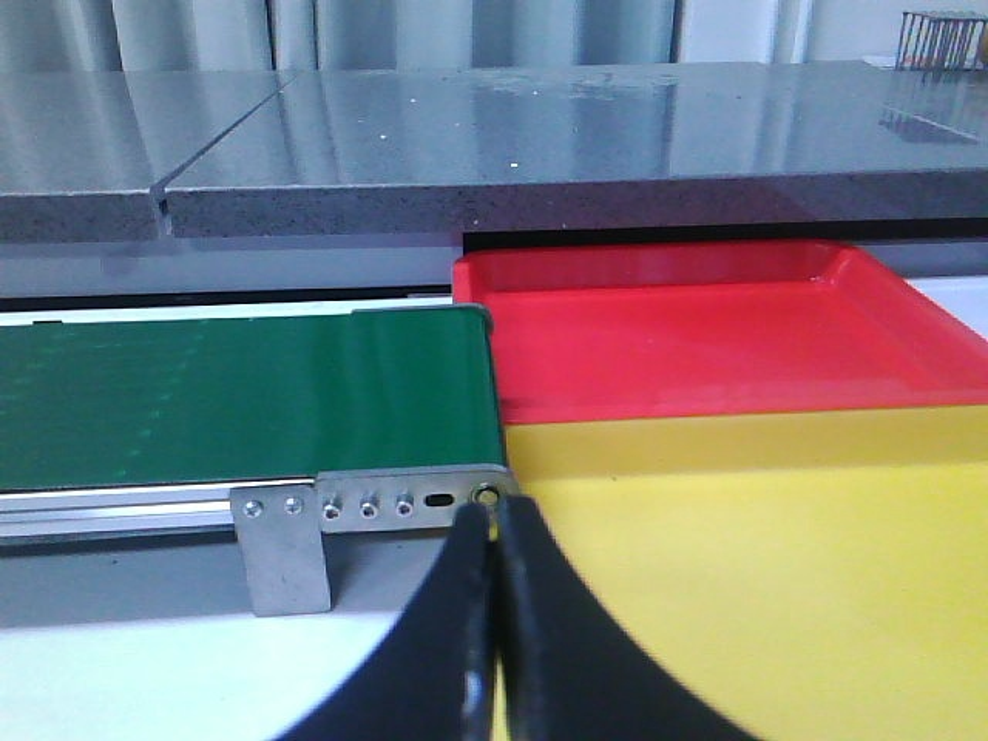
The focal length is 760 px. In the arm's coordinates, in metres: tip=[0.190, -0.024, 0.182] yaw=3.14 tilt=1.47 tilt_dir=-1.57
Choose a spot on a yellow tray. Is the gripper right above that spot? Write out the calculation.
Yellow tray: pixel (794, 559)
Going straight down, the gripper lands: below the image
Gap right in the image ≈ 0.131 m
Gap up in the image ≈ 0.183 m
Image right, in the arm's axes = (cos(yaw), sin(yaw)) = (cos(3.14), sin(3.14)) = (-1.000, 0.002)
Image up, in the arm's axes = (-sin(yaw), cos(yaw)) = (-0.002, -1.000)
Move = gap right × image right + gap up × image up = 0.131 × (-1.000, 0.002) + 0.183 × (-0.002, -1.000) = (-0.131, -0.183) m
New position = tip + move = (0.190, -0.024) + (-0.131, -0.183) = (0.059, -0.207) m
Length of the move = √((-0.131)² + (-0.183)²) = 0.225 m
Lined up (within 0.02 m)? 0.225 ≥ 0.02, so no
